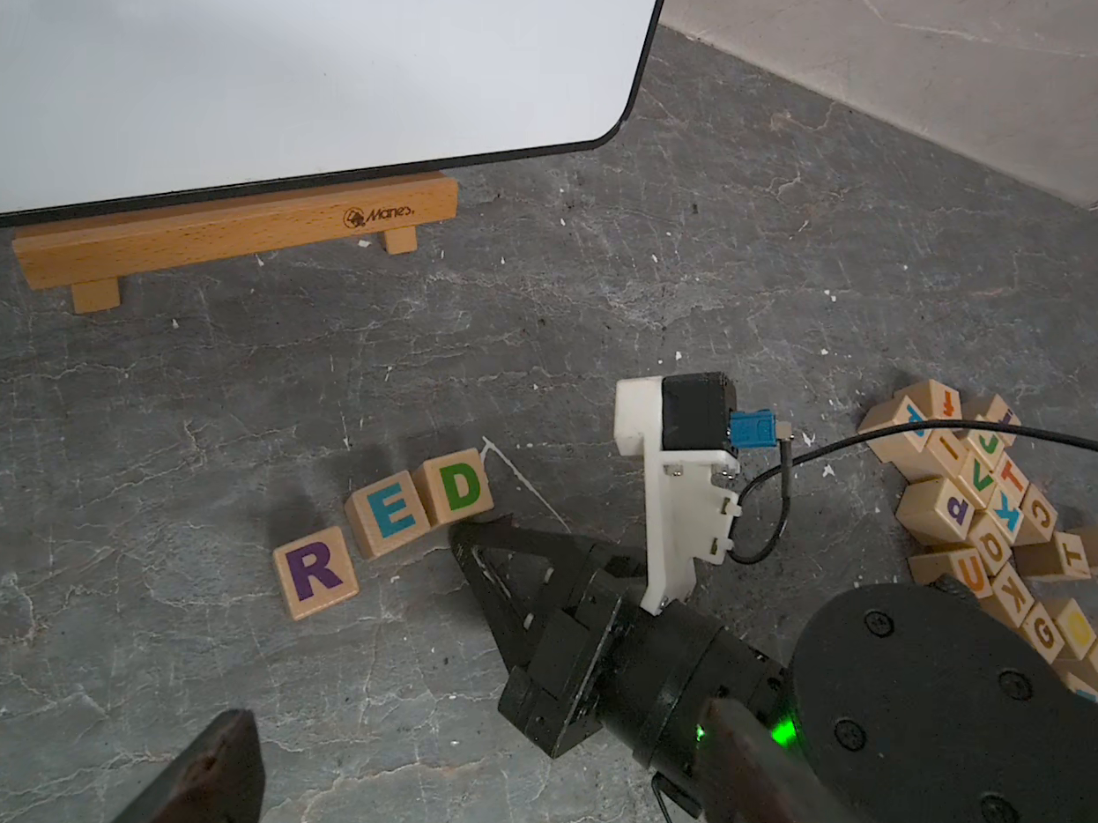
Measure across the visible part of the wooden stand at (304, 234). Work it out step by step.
True size ≈ 18.8 cm
Opposite edges: (24, 274), (456, 213)
Apparent size = √((456 − 24)² + (274 − 213)²) = 436 px
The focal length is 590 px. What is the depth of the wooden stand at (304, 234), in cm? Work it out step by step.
Depth = focal length × true size / apparent size = 590 × 18.8 / 436 = 25.4 cm
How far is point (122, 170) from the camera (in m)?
0.241
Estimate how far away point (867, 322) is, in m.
0.477
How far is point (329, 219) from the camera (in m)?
0.277
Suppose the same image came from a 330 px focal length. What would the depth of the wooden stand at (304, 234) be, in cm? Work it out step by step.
Depth = focal length × true size / apparent size = 330 × 18.8 / 436 = 14.2 cm
